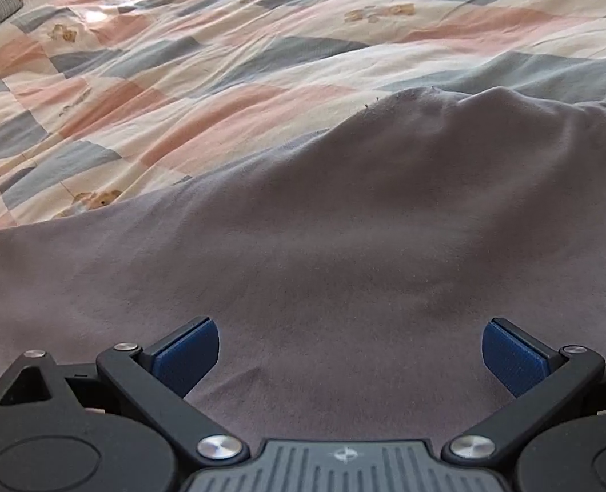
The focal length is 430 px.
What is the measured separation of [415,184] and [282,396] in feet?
0.372

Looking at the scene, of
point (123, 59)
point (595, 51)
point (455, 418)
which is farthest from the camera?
point (123, 59)

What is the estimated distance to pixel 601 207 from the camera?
0.161 meters

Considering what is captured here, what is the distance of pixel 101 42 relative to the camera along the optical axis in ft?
2.603

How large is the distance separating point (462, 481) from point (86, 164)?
0.425 meters

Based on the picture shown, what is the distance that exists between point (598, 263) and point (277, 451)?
0.527 feet

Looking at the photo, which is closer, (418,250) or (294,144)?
(418,250)

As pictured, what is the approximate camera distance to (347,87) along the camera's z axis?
30.7 centimetres

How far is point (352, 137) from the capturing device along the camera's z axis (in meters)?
0.213

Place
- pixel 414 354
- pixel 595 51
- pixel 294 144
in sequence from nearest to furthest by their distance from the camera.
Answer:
pixel 414 354
pixel 294 144
pixel 595 51

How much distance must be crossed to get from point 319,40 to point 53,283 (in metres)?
0.363

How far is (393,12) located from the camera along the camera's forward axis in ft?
1.396

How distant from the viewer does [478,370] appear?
0.145 m

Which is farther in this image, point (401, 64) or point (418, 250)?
point (401, 64)

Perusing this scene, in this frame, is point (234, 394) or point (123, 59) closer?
point (234, 394)

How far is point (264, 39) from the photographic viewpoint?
49.6cm

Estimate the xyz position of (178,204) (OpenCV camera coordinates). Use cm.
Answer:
(-7.5, -2.4, 24.8)

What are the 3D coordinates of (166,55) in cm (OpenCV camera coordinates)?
(-20.9, -27.8, 56.4)

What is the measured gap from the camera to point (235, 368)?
178mm

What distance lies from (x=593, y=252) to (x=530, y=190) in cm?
4.2

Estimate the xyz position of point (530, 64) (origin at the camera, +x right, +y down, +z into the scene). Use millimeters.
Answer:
(180, -145, 284)

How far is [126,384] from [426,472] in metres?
0.055

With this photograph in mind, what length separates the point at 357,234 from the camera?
0.195 meters
